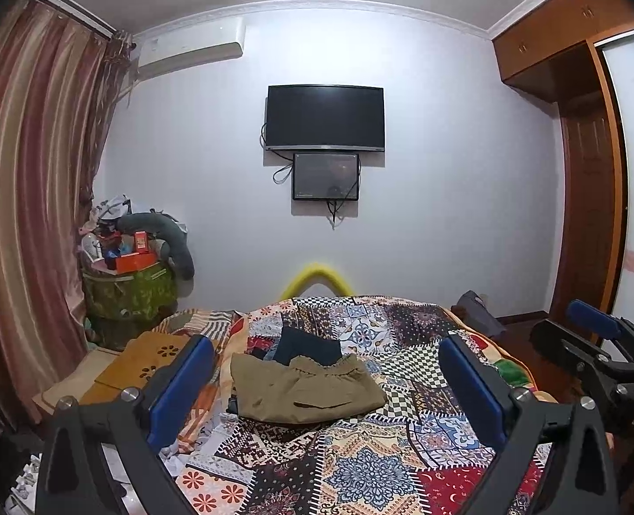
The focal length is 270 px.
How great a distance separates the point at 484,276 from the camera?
1822 mm

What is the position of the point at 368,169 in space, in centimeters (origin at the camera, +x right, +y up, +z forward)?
(32.6, 56.3, 164.8)

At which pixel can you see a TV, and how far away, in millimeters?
(325, 118), 1511 millimeters

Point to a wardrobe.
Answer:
(589, 175)

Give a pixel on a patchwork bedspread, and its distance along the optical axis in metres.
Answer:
[369, 469], 0.304 metres

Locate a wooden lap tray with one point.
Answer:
(150, 364)

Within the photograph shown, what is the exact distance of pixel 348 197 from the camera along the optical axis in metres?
1.613

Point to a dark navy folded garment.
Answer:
(310, 351)

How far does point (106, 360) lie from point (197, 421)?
84.9cm

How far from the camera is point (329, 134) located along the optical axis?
1533 mm

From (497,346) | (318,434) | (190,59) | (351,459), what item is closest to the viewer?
(351,459)

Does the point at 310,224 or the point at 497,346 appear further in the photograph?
the point at 310,224

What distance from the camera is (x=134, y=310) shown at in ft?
4.351

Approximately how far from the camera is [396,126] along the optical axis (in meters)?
1.583

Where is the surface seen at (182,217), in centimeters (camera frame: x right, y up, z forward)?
(-92.7, 27.5, 169.2)

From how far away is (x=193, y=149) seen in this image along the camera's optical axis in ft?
5.257

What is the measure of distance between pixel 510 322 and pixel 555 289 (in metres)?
0.562

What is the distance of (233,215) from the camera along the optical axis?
1.701 m

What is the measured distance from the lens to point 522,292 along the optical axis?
1.865 metres

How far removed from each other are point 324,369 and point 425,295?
1.438 meters

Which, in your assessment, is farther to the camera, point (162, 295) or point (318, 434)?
point (162, 295)

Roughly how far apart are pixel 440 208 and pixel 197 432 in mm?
1817
